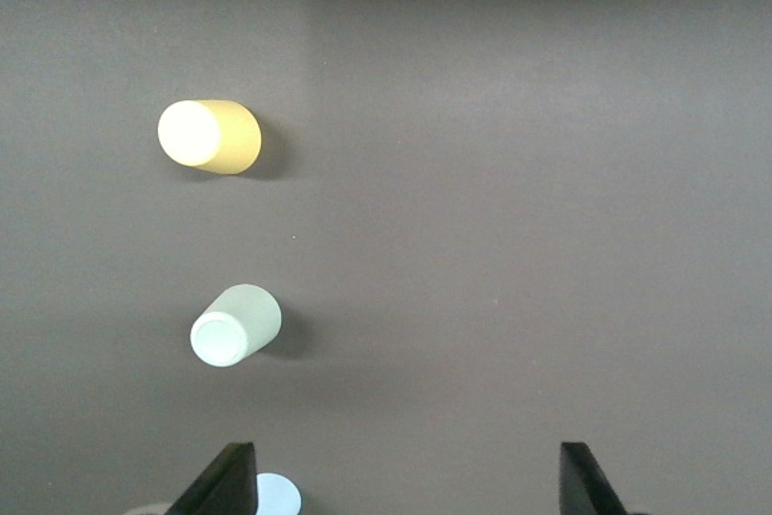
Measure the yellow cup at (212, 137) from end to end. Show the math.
True size ≈ 10.0 cm
Endpoints: (158, 137), (260, 137)
Size in the image = 260 - 158 = 102 px
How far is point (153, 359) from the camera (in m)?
0.593
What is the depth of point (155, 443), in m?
0.616
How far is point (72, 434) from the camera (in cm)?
61.1
